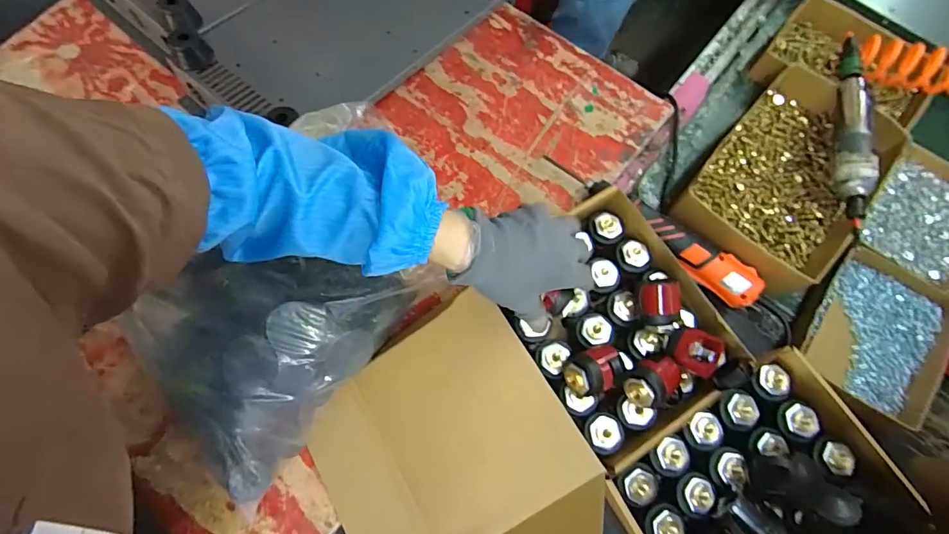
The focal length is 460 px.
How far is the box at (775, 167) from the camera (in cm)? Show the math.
Edge pixels: (893, 119), (764, 292)
Physical span across the line of sight: about 27.7 cm
Span in the image = sqrt((893 - 764)^2 + (292 - 119)^2) = 216 px
Depth = focal length * physical span / span in the image = 460 * 27.7 / 216 = 59.0 cm
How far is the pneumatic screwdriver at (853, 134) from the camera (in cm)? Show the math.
Edge pixels: (855, 41), (855, 229)
Physical span across the line of sight: about 23.0 cm
Span in the image = 229 - 41 = 188 px
Depth = focal length * physical span / span in the image = 460 * 23.0 / 188 = 56.3 cm
